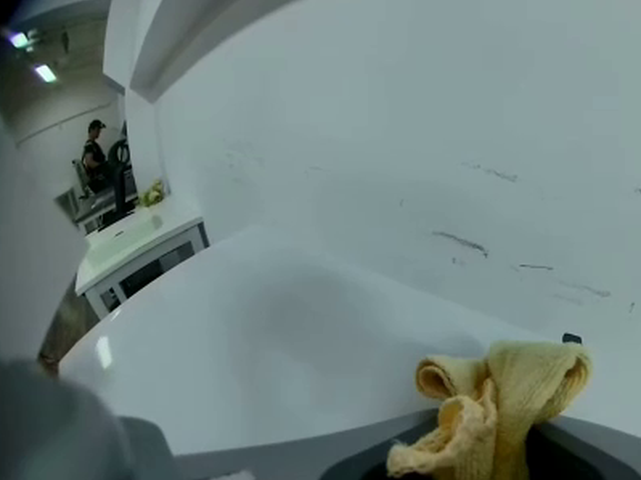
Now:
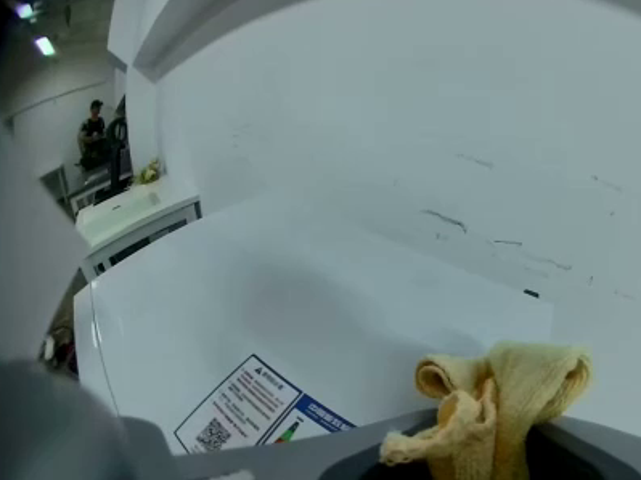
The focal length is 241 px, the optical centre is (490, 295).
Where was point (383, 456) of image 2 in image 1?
on the gripper
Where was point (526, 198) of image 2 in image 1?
[557, 216]
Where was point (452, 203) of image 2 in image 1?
[469, 223]
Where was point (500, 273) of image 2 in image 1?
[526, 301]
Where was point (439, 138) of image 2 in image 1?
[450, 148]
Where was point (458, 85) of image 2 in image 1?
[470, 83]
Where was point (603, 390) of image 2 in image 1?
[636, 416]
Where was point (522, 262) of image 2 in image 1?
[553, 288]
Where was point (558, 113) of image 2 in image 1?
[594, 113]
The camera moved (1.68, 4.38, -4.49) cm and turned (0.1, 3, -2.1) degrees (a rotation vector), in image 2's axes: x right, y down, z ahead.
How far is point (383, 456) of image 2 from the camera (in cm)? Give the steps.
In image 1: it moves with the camera, so can't triangulate
Depth: about 6.4 cm
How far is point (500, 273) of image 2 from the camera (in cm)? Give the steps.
In image 1: (526, 301)
Lens distortion: small
With the camera's turn undone = (526, 301) rotated by (-0.1, -3, 2.1) degrees = (513, 302)
Disparity in y = 302 - 273 = 29 px
Pixels from centre = 302 - 295 = 7 px
Depth = (focal length * move down - pixels from centre * move ahead) / disparity = (241 * 4.38 - 7 * (-4.49)) / 29 = (1055.58 - (-31.43)) / 29 = 1087.01 / 29 = 37.5 cm
